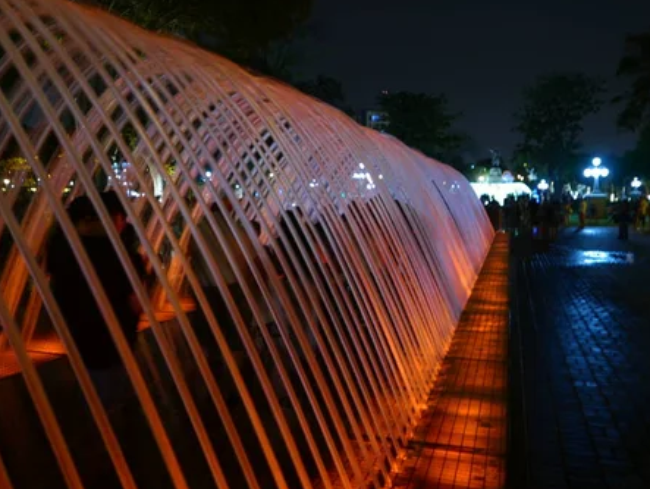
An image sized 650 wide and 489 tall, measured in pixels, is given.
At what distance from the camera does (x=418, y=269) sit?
846 cm

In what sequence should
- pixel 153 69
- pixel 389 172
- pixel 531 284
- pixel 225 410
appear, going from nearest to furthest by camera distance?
pixel 225 410 → pixel 153 69 → pixel 389 172 → pixel 531 284

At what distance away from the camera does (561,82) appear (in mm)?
68459

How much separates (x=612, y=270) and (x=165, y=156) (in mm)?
13620

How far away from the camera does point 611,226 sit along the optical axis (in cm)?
4256

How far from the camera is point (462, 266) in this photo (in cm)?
1390

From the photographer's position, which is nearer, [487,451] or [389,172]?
[487,451]

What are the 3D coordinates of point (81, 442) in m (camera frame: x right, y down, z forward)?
(-1.72, 1.40, 5.08)

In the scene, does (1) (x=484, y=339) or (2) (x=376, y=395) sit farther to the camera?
(1) (x=484, y=339)

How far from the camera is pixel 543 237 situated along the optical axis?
27.6 meters

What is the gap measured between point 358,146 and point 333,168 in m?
1.07

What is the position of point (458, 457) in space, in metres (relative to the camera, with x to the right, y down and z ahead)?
(0.92, 1.47, 5.13)

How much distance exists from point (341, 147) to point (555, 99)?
6685 centimetres

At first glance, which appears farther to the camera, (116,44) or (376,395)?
(376,395)

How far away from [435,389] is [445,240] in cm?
558

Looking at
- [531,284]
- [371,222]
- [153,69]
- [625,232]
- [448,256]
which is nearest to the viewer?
[153,69]

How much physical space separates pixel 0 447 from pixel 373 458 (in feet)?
8.50

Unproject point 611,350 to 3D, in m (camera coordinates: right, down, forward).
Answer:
(3.69, 1.36, 9.64)

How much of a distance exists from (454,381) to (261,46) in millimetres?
11329

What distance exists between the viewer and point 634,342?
10131mm

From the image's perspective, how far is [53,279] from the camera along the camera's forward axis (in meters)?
4.40

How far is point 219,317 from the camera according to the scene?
8.18 metres

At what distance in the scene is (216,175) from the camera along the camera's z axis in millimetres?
3811
